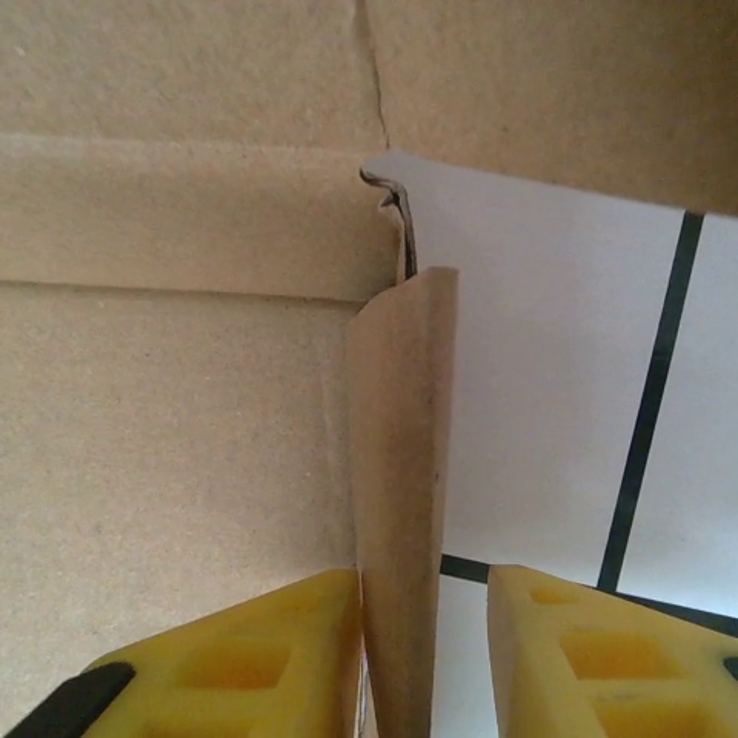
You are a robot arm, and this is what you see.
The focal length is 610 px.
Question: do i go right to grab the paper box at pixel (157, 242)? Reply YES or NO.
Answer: NO

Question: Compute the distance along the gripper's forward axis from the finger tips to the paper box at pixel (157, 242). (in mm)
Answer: 40 millimeters

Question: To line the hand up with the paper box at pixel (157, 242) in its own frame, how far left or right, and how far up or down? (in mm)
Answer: left: 48 millimeters, up: 45 millimeters

